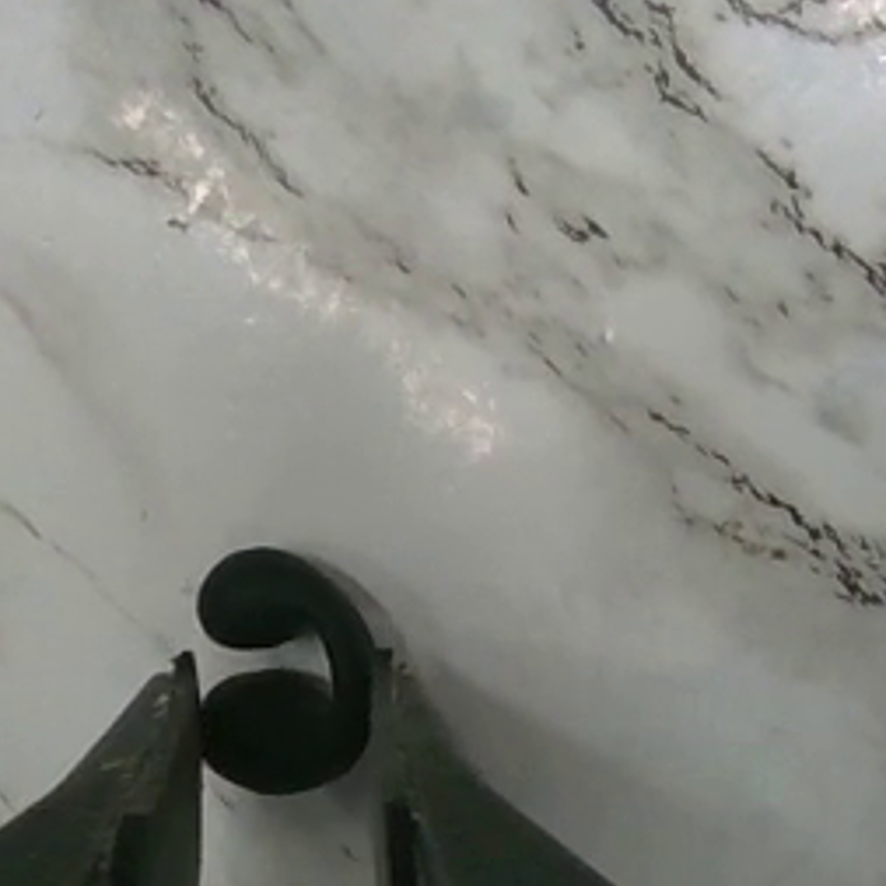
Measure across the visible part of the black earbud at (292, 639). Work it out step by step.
Physical size ≈ 2.8 cm
Opposite edges: (290, 554), (296, 792)
Size in pixels = √((296 - 290)² + (792 - 554)²) = 238 px
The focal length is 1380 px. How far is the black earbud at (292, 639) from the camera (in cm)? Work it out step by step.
Depth = focal length × physical size / size in pixels = 1380 × 2.8 / 238 = 16.2 cm
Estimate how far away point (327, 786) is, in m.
0.16
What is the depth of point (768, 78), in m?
0.13
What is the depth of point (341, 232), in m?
0.15
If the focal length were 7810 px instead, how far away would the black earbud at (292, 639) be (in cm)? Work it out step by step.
Depth = focal length × physical size / size in pixels = 7810 × 2.8 / 238 = 91.9 cm
